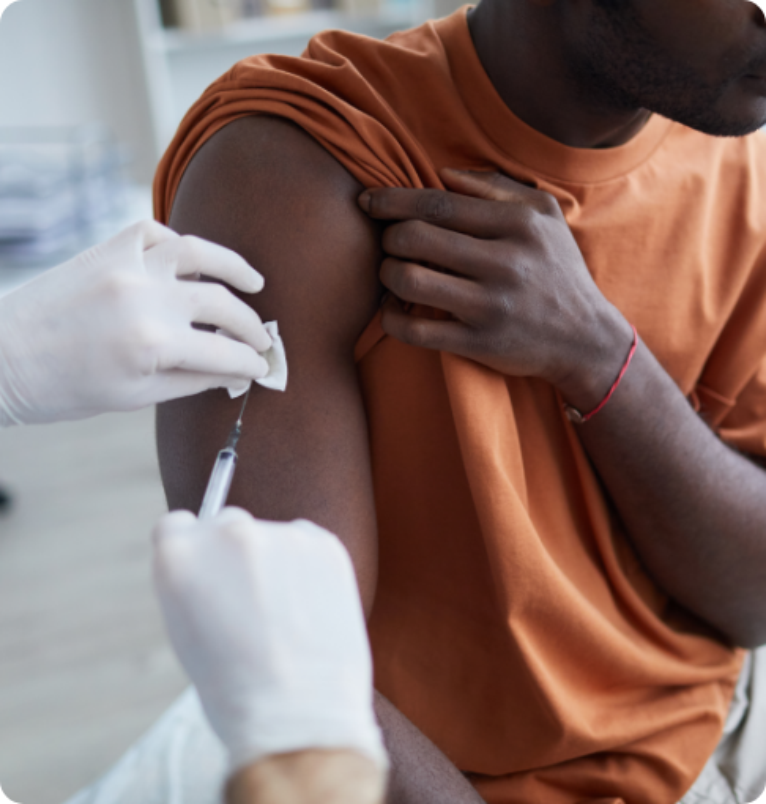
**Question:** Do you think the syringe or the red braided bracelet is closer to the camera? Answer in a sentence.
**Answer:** The syringe is nearer the lens.

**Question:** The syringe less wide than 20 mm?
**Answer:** Yes

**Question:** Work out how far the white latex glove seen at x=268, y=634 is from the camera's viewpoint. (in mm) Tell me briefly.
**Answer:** Roughly 438 mm from the viewpoint.

